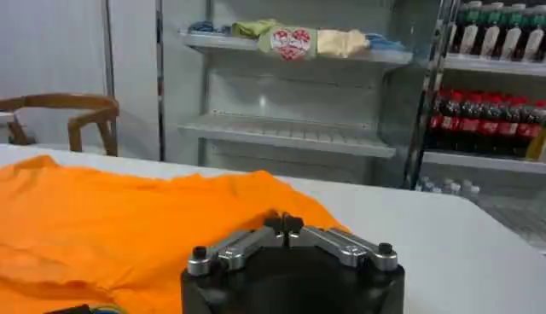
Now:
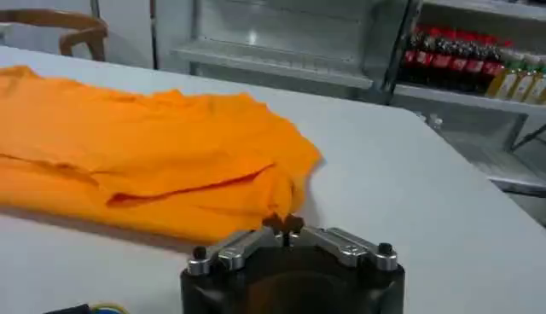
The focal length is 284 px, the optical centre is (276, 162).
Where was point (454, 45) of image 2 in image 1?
[480, 108]
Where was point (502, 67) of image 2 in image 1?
[540, 128]
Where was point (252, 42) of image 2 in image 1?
[262, 114]
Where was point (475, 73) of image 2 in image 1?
[510, 136]
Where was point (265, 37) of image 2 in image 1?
[276, 109]
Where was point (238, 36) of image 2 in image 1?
[248, 109]
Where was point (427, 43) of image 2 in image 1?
[451, 108]
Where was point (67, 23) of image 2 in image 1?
[81, 104]
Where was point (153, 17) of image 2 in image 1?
[160, 94]
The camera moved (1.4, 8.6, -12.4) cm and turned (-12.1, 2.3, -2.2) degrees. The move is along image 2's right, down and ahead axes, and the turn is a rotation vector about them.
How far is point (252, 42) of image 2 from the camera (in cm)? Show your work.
Same point in image 1: (262, 114)
Lens distortion: small
Without the rotation = (262, 114) rotated by (12.1, -2.3, 2.2) degrees = (252, 48)
Shift in y = 48 - 42 = 6 px, too small to triangulate
Estimated depth: about 154.4 cm
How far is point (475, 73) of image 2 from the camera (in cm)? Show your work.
Same point in image 1: (510, 136)
Lens distortion: small
Without the rotation = (510, 136) rotated by (12.1, -2.3, 2.2) degrees = (502, 84)
Shift in x = 502 - 475 = 27 px
Pixels from centre = 502 - 276 = 226 px
Depth = (focal length * move right - pixels from centre * move ahead) / shift = (284 * 1.4 - 226 * (-12.4)) / 27 = (397.6 - (-2802.4)) / 27 = 3200 / 27 = 118.5 cm
